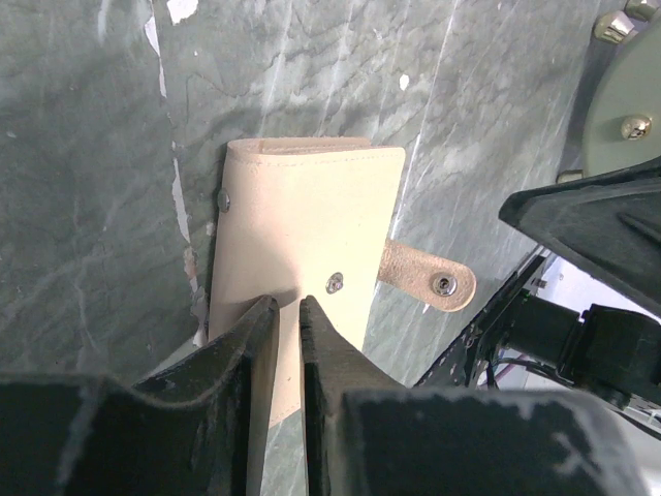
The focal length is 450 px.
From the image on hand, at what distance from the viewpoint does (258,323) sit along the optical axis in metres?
0.115

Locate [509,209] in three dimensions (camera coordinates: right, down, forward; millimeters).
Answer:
(77, -17, 197)

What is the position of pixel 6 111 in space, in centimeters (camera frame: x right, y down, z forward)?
(-6.4, -2.7, 8.4)

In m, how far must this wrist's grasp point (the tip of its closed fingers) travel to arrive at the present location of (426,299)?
0.063

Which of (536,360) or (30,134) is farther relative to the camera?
(536,360)

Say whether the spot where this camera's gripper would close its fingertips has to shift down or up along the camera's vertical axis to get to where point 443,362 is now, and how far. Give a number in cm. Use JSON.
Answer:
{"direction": "down", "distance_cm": 7.8}

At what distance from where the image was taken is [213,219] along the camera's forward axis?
0.442 ft

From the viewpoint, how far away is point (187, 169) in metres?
0.121

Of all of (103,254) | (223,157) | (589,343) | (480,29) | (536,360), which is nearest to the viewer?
(103,254)

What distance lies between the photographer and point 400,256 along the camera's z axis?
0.188 meters

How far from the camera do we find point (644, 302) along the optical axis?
0.178m

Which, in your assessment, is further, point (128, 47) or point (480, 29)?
point (480, 29)

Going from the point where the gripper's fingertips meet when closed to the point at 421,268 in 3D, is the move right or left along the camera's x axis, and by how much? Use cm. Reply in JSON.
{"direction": "right", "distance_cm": 5.2}

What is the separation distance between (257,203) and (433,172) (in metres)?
0.147

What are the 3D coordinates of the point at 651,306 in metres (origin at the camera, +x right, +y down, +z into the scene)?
(0.123, 0.022, 0.177)

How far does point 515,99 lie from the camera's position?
1.031 feet

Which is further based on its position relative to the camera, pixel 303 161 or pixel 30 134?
pixel 303 161

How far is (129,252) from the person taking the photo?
0.378 ft

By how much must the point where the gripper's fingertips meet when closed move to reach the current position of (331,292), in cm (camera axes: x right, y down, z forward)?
(1.5, -0.2, 2.0)

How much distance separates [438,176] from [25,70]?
0.208 m

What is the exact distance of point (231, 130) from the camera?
129 millimetres

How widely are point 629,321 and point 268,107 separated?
16.48 inches

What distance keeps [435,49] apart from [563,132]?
12.11 inches

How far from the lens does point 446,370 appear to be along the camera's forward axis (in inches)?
15.59

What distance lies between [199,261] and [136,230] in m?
0.025

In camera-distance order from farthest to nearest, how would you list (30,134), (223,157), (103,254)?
(223,157), (103,254), (30,134)

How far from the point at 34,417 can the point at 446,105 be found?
0.234 m
